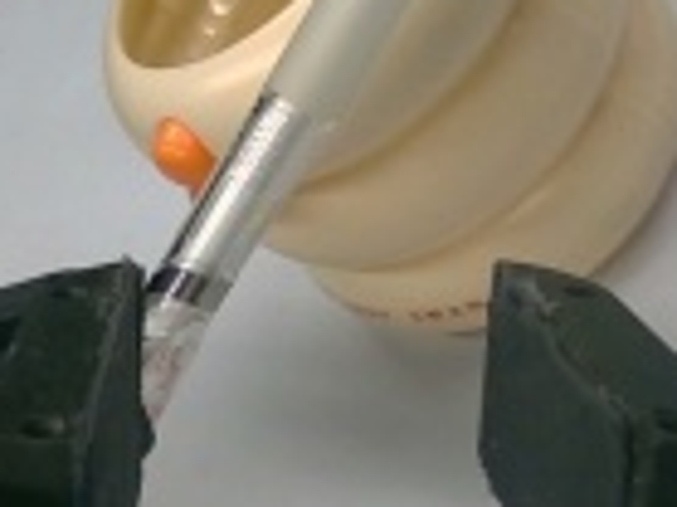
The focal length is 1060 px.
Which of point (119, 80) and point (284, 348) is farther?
point (284, 348)

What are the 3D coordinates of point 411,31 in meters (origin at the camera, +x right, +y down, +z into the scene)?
(0.012, -0.037, 0.181)

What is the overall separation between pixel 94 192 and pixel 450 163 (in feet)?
0.739

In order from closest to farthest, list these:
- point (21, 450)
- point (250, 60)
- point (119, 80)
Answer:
point (21, 450), point (250, 60), point (119, 80)

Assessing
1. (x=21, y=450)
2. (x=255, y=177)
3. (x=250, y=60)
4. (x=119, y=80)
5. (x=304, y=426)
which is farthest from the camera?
(x=304, y=426)

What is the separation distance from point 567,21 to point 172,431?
161 millimetres

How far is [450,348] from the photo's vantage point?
0.253 m

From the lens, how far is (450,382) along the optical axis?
0.813ft

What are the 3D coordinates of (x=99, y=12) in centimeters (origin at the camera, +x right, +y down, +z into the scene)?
(-10.9, -10.9, 47.4)

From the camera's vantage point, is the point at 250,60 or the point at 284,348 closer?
the point at 250,60

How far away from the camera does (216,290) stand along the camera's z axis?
0.160 m

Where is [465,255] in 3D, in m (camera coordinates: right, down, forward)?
(0.025, 0.001, 0.220)

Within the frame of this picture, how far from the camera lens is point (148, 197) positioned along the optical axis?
1.212 feet

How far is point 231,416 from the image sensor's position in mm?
288

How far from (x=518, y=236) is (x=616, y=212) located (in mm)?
21

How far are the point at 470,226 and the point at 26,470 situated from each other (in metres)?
0.151

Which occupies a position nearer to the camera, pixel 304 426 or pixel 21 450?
pixel 21 450

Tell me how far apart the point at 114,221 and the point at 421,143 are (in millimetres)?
204

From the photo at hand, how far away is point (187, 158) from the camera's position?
0.637ft

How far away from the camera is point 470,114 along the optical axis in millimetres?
197

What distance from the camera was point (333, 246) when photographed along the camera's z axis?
0.216 metres

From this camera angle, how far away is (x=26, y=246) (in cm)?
40.7

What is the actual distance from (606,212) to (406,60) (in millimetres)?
63
